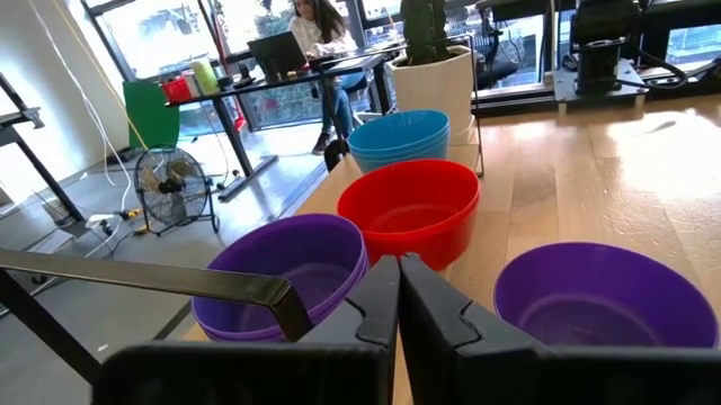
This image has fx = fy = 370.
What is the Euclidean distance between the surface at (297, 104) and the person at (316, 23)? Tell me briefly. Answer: Looks like 3.5 feet.
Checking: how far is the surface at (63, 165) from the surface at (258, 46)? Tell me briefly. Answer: Estimated: 9.7 feet.
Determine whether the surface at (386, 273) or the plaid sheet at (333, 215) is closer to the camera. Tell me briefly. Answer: I can't spot any plaid sheet.
